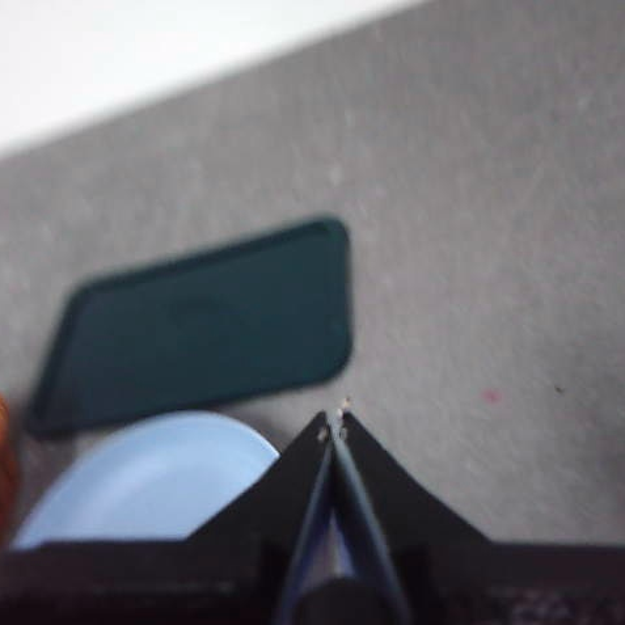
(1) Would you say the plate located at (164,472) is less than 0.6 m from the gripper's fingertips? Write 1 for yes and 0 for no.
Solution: 1
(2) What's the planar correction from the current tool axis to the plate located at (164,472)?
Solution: 0.114 m left / 0.173 m down
